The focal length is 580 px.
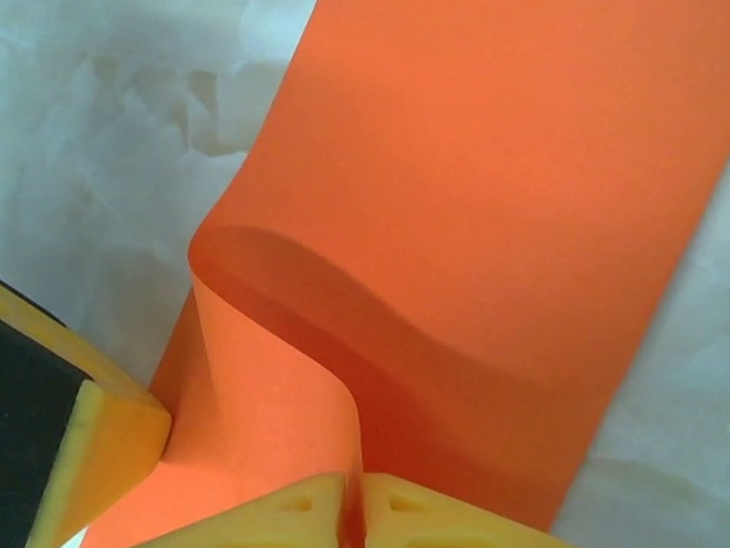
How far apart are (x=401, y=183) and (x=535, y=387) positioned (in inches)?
1.94

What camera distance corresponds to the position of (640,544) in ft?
0.33

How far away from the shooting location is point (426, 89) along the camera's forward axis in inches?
4.89

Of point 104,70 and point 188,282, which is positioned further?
point 104,70

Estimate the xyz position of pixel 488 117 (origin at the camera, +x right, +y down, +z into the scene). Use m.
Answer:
(0.025, -0.032, 0.118)

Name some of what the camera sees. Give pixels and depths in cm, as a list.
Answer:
- orange paper sheet (543, 142): 11.3 cm

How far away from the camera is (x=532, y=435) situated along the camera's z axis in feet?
0.35

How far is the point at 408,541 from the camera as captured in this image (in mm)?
68

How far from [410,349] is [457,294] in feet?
0.05

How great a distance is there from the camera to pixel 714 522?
96 mm

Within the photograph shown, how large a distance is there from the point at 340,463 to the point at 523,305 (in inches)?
1.88

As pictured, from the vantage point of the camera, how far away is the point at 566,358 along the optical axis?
107 mm

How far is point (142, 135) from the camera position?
153 millimetres

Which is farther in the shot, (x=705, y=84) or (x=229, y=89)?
(x=229, y=89)

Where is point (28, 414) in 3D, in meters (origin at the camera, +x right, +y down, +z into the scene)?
(-0.055, 0.023, 0.093)

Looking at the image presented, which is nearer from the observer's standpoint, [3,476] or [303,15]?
[3,476]

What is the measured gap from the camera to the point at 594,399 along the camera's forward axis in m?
0.10

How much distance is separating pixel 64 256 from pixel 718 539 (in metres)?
0.16
